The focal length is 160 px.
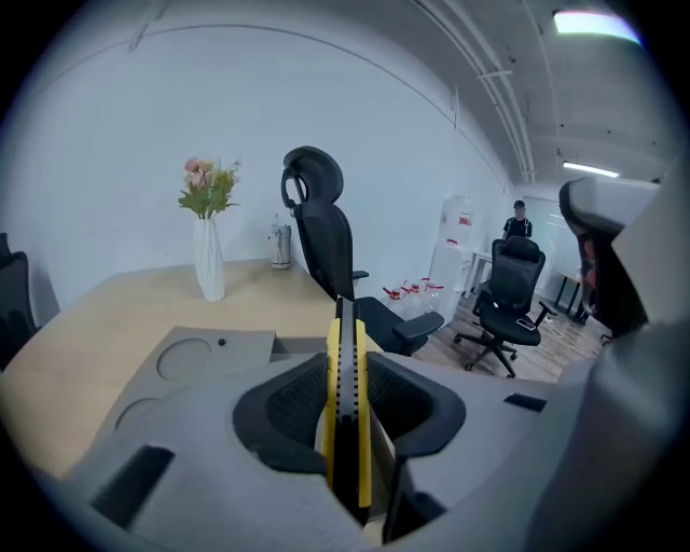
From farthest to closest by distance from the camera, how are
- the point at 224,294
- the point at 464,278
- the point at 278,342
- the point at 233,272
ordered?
the point at 464,278 > the point at 233,272 > the point at 224,294 > the point at 278,342

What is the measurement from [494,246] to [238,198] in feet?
6.187

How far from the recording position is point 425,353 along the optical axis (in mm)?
1138

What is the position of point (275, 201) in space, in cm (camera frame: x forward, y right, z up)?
(73.7, -34.1, 35.4)

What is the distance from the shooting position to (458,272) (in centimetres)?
129.4

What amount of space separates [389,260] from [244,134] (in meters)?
1.182

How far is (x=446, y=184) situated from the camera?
1.321m

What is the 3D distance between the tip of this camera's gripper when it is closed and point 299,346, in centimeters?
16.8

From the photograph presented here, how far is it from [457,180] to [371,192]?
4.003ft

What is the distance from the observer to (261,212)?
0.723m

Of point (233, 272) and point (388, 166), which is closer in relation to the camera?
point (233, 272)

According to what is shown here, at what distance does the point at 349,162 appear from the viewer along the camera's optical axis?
2.777 feet

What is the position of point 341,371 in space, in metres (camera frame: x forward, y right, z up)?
(0.102, -0.002, -0.069)

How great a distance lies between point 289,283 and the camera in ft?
1.757

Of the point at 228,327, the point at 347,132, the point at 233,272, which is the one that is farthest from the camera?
the point at 347,132

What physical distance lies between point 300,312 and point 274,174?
2.284ft

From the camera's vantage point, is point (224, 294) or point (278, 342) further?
point (224, 294)

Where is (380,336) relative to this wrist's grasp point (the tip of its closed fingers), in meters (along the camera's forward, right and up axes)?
(0.623, 0.162, -0.255)

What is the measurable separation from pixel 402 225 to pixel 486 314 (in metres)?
0.930

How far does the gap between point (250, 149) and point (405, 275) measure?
4.491 ft

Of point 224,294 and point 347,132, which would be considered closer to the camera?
point 224,294

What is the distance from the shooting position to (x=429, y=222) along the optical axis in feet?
4.364

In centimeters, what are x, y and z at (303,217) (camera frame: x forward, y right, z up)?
(44.6, -11.7, 15.8)

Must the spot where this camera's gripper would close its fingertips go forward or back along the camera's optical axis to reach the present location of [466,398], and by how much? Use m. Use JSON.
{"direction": "back", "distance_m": 0.068}

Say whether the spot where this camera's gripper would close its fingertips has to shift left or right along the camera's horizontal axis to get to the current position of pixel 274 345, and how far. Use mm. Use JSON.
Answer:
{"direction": "left", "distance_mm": 118}

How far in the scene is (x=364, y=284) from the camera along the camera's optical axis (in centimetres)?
115.2

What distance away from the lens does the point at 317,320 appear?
0.351 m
